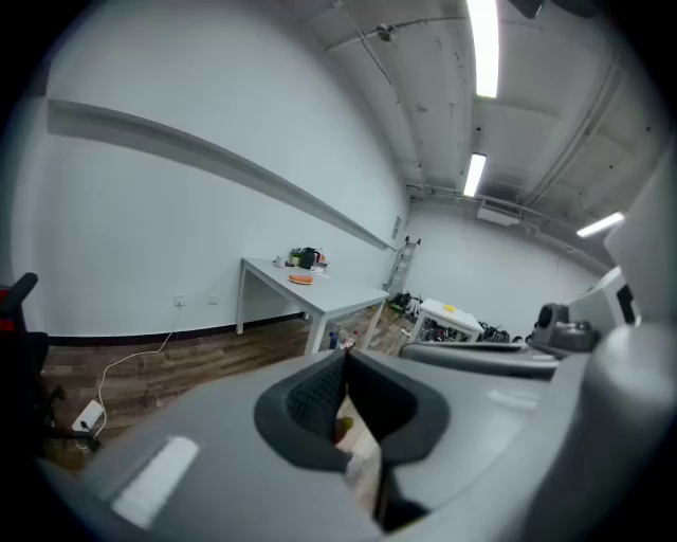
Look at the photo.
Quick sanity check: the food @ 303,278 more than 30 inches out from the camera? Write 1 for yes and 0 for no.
1

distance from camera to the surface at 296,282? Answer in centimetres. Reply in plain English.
The surface at 296,282 has a depth from the camera of 99.5 centimetres.

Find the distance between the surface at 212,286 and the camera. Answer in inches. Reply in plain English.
The surface at 212,286 sits 42.3 inches from the camera.

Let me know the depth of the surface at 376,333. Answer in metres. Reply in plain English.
Measured from the camera, the surface at 376,333 is 2.126 metres away.

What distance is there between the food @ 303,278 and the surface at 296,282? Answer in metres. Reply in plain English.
Measured point to point, the food @ 303,278 and the surface at 296,282 are 0.049 metres apart.

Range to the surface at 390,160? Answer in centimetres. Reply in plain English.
From where the picture was taken, the surface at 390,160 is about 245.2 centimetres away.

